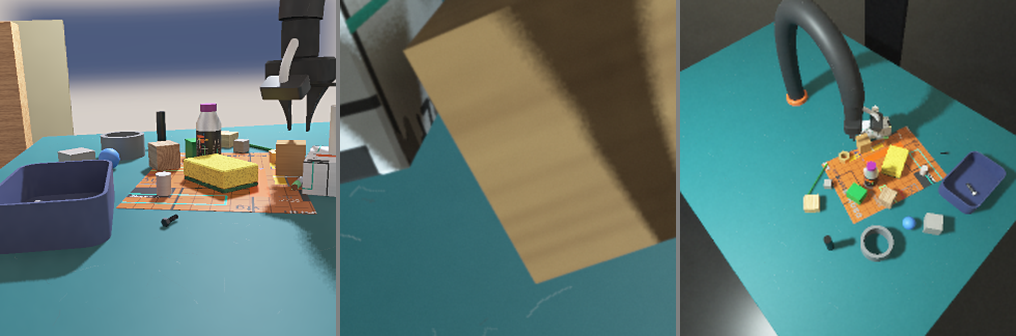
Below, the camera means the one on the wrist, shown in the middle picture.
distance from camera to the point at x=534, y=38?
0.081 m
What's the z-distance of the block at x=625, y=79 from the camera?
0.082 m
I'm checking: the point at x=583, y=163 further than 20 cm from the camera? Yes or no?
no
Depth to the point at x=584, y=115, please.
0.085 m
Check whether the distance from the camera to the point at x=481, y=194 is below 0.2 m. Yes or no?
yes
